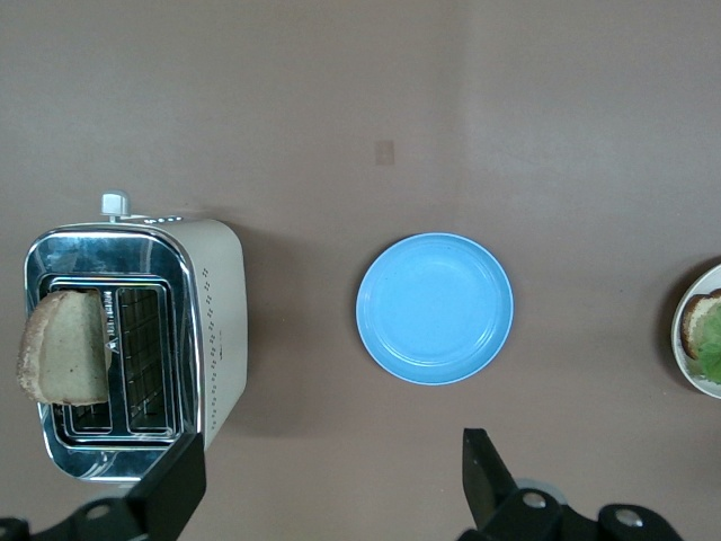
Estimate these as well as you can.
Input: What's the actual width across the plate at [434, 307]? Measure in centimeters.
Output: 19.8 centimeters
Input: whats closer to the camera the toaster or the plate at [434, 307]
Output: the toaster
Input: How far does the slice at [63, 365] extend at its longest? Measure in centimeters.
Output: 9.5 centimeters
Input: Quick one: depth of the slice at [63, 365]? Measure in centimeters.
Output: 36.7 centimeters
